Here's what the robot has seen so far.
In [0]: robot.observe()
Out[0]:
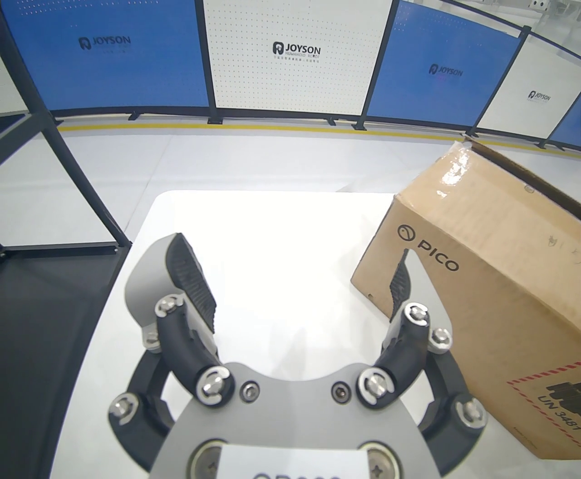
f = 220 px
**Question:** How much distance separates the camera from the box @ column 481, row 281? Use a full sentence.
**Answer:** From where the picture was taken, the box @ column 481, row 281 is about 0.182 m away.

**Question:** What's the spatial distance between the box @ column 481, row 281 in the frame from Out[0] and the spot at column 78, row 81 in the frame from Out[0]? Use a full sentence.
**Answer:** distance from the box @ column 481, row 281 in the frame from Out[0] to the spot at column 78, row 81 in the frame from Out[0] is roughly 2.808 m

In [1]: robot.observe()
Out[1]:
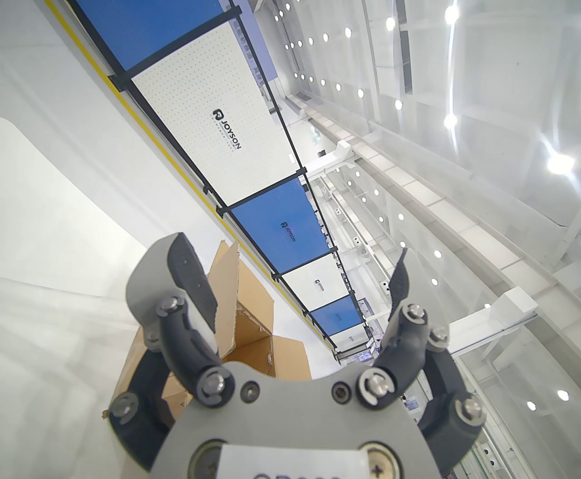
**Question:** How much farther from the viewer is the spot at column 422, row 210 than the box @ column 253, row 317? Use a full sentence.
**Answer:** Compared with the box @ column 253, row 317, the spot at column 422, row 210 is farther from the lens by 6.155 m.

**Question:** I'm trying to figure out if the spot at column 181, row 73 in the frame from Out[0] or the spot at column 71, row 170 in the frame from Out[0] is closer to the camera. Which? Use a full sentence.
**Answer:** Between the spot at column 181, row 73 in the frame from Out[0] and the spot at column 71, row 170 in the frame from Out[0], the one that comes first in depth is the spot at column 71, row 170 in the frame from Out[0].

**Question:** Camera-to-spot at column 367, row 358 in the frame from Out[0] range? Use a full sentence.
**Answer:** The spot at column 367, row 358 in the frame from Out[0] is at a depth of 0.265 m.

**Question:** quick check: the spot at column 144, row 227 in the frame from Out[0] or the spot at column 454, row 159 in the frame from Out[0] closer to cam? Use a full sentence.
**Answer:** Of the spot at column 144, row 227 in the frame from Out[0] and the spot at column 454, row 159 in the frame from Out[0], nearest the camera position is the spot at column 454, row 159 in the frame from Out[0].

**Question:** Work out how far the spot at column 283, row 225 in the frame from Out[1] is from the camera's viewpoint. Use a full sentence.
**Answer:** The distance from the camera to the spot at column 283, row 225 in the frame from Out[1] is 2.989 m.

